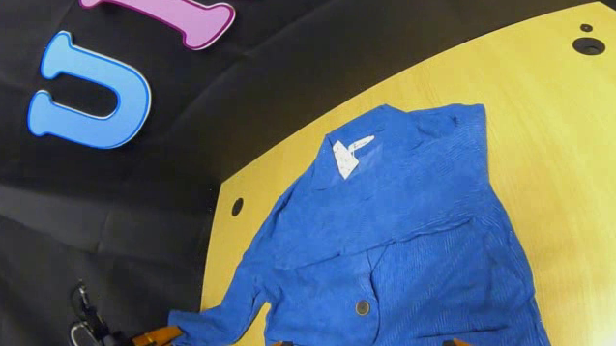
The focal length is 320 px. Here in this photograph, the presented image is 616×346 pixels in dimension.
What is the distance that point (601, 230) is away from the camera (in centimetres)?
20.3

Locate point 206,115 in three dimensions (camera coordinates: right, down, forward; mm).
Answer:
(-225, -150, 652)

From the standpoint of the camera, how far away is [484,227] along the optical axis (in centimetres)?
29.7

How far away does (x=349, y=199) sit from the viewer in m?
0.49

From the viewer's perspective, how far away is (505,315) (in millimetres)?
231

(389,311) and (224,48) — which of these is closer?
(389,311)

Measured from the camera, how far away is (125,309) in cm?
97.3

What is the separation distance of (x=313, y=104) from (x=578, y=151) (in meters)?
0.52

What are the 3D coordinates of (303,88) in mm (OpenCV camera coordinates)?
(-13, -197, 612)

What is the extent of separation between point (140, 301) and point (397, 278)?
45.19 inches

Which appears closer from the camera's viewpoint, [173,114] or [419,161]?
[419,161]

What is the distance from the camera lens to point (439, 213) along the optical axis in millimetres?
350

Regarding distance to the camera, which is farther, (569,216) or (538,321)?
(569,216)

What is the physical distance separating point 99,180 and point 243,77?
1.866ft

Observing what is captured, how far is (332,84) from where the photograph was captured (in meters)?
0.61

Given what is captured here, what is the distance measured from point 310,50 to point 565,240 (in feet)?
1.65

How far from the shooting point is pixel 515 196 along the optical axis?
0.30 meters
